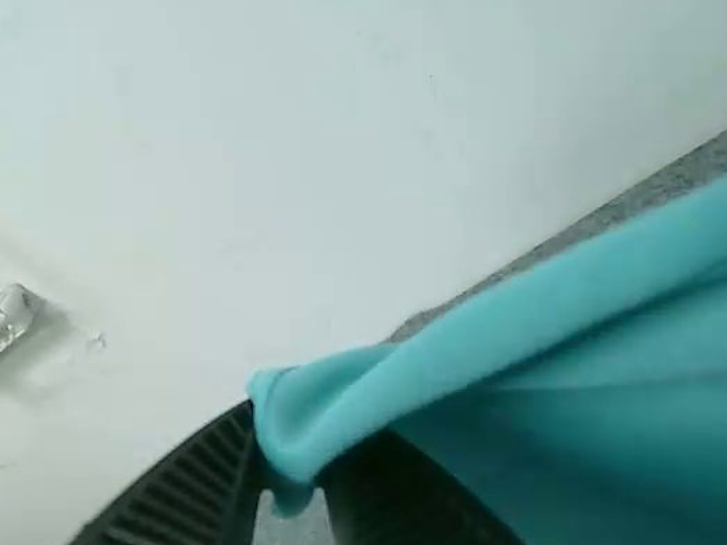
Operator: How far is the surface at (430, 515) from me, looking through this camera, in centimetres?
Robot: 10 centimetres.
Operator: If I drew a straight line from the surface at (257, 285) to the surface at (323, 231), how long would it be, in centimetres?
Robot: 8 centimetres.
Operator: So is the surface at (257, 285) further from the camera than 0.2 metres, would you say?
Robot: Yes.
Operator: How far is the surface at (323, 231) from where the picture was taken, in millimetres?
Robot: 546 millimetres.
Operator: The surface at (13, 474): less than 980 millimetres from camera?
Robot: Yes.
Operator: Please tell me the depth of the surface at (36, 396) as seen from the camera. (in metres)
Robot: 0.58 metres.
